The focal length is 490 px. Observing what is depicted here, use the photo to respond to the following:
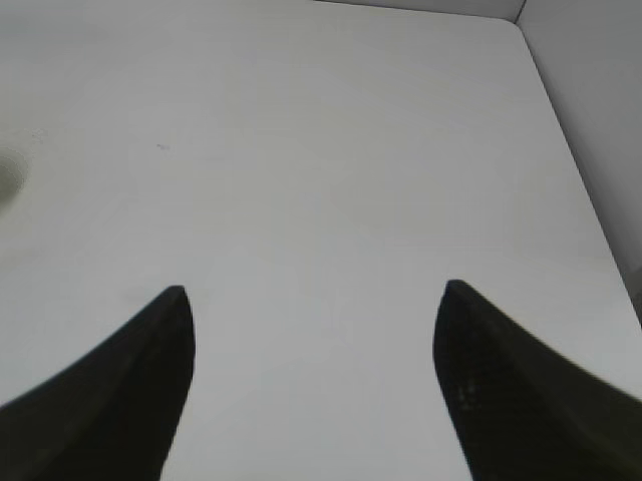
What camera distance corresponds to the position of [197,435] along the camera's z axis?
1.013 feet

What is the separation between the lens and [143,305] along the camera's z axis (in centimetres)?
35.7

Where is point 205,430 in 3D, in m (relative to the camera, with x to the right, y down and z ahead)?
(-0.074, 0.131, 0.311)

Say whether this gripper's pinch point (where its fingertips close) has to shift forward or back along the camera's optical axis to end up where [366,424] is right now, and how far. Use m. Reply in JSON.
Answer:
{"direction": "forward", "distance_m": 0.198}

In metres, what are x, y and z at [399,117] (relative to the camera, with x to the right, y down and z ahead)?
(0.076, -0.104, 0.488)

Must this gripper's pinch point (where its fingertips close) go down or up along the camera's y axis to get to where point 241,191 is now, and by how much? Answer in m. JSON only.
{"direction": "up", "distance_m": 0.052}

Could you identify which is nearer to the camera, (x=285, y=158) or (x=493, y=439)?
(x=493, y=439)

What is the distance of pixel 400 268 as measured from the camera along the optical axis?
38.9 centimetres

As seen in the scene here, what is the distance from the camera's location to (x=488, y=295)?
38.0 cm

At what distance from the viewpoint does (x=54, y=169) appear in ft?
1.385

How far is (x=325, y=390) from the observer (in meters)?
0.330

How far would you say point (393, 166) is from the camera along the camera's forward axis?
0.450 metres

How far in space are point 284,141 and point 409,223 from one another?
141 mm

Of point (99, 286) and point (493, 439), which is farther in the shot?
point (99, 286)

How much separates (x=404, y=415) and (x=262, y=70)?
36.3 centimetres

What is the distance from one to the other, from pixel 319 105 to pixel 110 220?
0.224 metres

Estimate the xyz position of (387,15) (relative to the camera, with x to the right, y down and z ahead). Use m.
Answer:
(0.077, -0.246, 0.589)

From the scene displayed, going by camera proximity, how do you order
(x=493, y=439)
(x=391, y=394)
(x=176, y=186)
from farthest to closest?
(x=176, y=186)
(x=391, y=394)
(x=493, y=439)

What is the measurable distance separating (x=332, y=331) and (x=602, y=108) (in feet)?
1.069

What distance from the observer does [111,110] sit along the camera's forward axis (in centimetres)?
46.7

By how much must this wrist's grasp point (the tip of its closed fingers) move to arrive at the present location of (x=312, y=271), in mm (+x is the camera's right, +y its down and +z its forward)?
(-7, 13, 261)

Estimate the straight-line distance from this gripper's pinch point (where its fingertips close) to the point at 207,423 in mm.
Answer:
229

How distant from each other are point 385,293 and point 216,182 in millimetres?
173

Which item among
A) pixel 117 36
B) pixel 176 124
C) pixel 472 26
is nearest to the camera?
pixel 176 124

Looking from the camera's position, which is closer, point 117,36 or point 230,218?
point 230,218

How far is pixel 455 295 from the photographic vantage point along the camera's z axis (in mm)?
112

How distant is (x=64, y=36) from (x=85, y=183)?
211 mm
